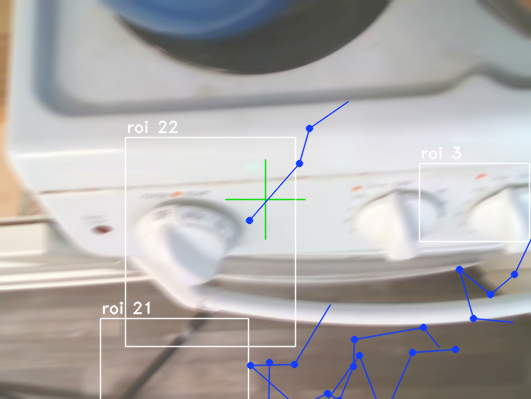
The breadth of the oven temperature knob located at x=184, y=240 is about 6cm.
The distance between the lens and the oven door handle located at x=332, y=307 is 39cm.
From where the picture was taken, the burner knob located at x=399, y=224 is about 28cm away.
